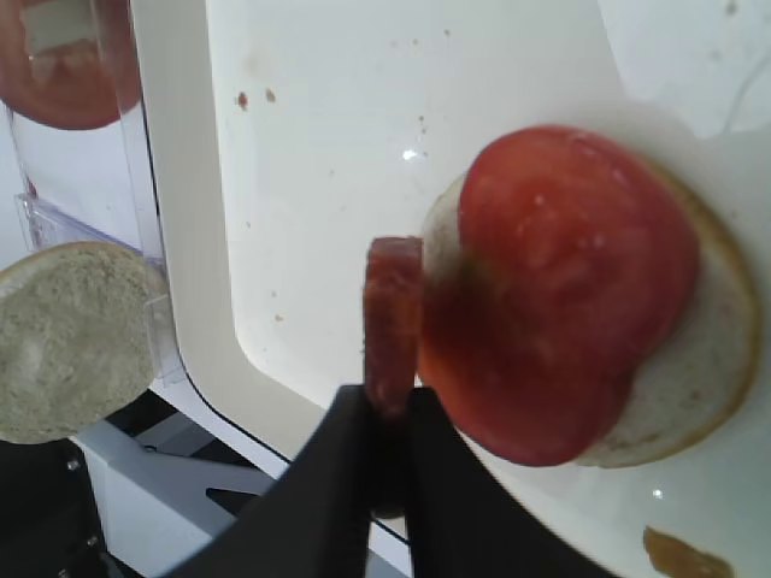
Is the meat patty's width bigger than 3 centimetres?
nope

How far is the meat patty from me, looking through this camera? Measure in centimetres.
11.2 centimetres

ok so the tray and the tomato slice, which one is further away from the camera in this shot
the tray

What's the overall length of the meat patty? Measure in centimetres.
3.9 centimetres

